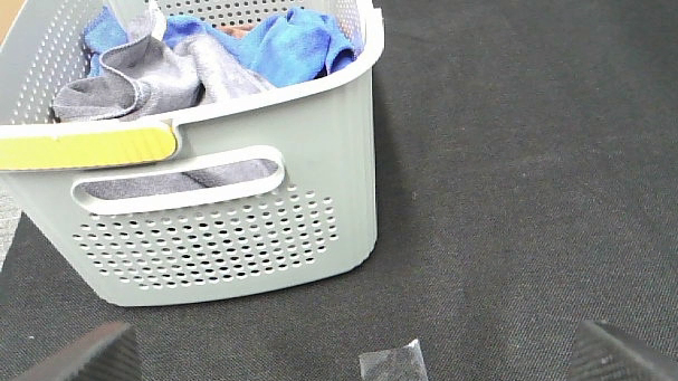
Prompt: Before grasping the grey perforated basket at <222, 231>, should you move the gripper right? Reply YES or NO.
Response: NO

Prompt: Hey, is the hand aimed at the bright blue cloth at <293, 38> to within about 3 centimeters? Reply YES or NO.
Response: NO

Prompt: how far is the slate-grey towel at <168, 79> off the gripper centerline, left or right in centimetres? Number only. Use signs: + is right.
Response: -14.4

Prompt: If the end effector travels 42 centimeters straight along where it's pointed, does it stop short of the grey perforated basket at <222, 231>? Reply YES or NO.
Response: NO

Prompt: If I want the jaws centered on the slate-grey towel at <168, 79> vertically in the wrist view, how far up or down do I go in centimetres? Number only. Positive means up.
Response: +1.8

